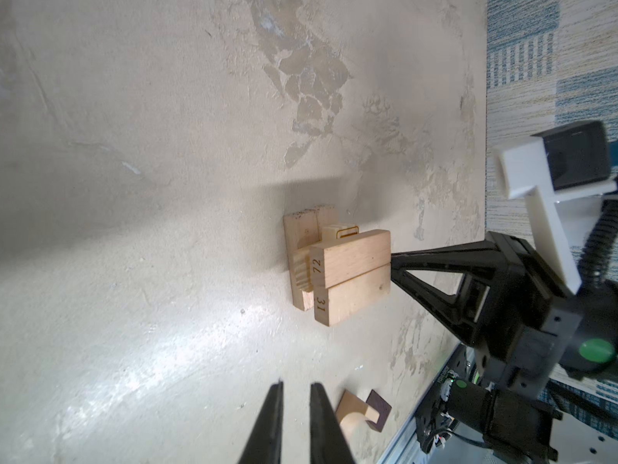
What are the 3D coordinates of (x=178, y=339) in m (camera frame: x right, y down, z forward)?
(-0.083, 0.063, 0.163)

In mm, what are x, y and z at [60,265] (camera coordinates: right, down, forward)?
(-121, 15, 121)

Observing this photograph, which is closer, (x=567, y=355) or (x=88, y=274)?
(x=88, y=274)

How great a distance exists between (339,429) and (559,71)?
705mm

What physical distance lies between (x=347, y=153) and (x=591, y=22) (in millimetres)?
551

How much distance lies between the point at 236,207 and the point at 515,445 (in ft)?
1.52

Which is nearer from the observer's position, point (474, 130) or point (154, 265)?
point (154, 265)

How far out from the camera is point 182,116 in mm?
152

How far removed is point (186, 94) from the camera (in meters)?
0.15

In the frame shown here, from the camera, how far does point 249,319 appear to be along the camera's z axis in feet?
0.65

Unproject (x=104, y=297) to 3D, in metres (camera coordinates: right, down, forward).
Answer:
(-0.109, 0.032, 0.134)

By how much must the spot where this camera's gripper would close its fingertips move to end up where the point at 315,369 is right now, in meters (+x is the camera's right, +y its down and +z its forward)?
(0.010, 0.075, 0.158)

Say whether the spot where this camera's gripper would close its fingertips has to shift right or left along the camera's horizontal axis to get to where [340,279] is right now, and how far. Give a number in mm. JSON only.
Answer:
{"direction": "right", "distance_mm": 25}

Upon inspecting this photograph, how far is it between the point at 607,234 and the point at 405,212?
0.647 feet

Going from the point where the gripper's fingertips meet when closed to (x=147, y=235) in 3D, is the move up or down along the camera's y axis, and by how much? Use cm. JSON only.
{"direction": "up", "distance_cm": 4.6}

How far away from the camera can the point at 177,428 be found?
0.17 m

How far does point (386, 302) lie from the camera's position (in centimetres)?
33.3

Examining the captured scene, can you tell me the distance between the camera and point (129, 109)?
134 mm

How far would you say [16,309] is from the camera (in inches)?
4.44

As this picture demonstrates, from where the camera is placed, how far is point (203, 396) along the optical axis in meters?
0.18

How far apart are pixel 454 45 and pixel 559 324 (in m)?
0.43

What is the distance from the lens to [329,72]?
0.23 meters

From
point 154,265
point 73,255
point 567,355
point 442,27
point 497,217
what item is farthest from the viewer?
point 497,217

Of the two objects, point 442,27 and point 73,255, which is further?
point 442,27

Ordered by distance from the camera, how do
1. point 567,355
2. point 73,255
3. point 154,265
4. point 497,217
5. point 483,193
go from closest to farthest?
point 73,255
point 154,265
point 567,355
point 483,193
point 497,217

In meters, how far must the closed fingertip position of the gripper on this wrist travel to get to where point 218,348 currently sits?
0.11

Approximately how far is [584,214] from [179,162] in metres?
0.25
